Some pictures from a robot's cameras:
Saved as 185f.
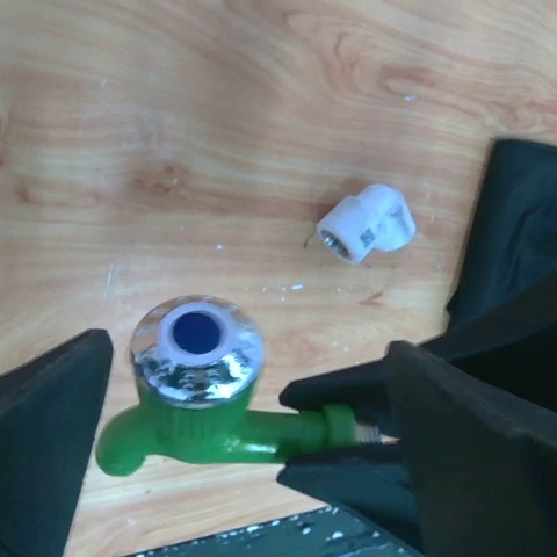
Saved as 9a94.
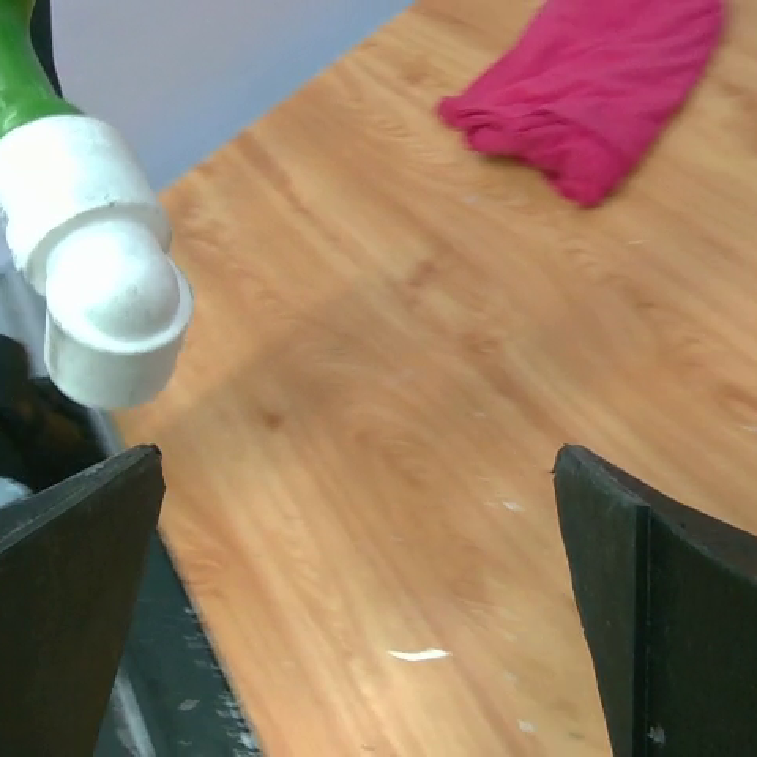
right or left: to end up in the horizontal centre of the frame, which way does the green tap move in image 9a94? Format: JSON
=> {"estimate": "right"}
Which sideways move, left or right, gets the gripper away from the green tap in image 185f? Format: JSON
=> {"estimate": "right"}
